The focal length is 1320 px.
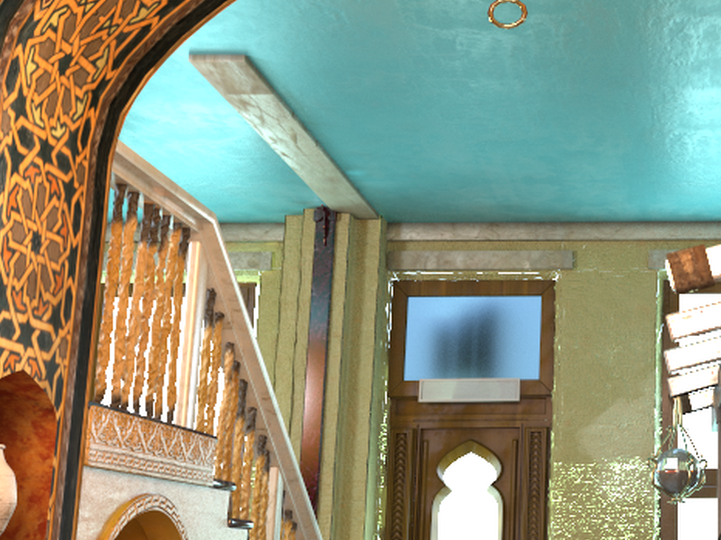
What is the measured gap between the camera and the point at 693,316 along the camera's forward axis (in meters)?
6.71

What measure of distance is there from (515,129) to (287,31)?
213 centimetres

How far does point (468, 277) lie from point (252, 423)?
4.69 meters

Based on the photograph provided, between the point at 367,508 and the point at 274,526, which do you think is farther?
the point at 367,508

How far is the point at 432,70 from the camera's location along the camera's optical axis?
28.7 feet

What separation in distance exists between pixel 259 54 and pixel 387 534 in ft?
16.9

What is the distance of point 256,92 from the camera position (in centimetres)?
930

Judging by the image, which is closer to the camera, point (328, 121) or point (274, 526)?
point (274, 526)

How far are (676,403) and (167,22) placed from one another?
4.52 m

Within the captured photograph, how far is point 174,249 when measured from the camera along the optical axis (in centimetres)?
701

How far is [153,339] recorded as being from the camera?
6.80m

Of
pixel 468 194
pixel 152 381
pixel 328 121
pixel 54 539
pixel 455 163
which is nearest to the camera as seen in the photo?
pixel 54 539

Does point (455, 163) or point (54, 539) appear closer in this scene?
point (54, 539)

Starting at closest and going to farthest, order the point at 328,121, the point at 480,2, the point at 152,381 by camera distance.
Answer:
the point at 152,381
the point at 480,2
the point at 328,121

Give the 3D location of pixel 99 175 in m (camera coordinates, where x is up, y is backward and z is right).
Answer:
(0.38, -5.93, -1.02)

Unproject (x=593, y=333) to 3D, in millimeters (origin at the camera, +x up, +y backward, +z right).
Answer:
(-581, -12062, 2105)

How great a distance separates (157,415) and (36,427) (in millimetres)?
1278

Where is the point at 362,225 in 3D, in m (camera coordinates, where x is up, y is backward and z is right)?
(0.40, -12.43, 0.05)

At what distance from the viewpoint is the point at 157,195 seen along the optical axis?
670cm

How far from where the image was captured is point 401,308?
12629 millimetres

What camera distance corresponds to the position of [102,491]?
598 cm

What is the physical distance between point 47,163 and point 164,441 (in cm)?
164

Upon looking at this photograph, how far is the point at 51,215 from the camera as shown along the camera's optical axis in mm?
5515
